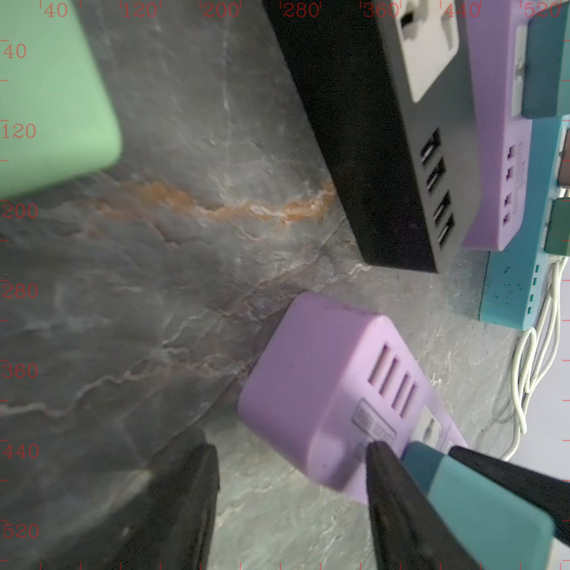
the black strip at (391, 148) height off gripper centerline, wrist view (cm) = up by 7.7
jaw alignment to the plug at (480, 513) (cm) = right by 6.2 / down by 2.0
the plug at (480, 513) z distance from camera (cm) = 10.1
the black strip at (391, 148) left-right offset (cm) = right by 3.2
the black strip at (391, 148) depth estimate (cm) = 9.5
